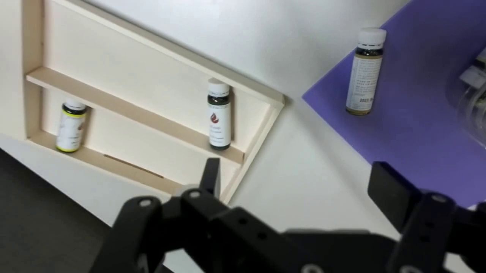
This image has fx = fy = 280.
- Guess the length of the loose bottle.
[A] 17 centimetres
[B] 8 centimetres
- [B]
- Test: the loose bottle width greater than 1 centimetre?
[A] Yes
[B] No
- [A]
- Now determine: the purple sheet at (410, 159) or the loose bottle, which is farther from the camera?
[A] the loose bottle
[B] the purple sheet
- [B]
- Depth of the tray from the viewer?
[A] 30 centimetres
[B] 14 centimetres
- [A]
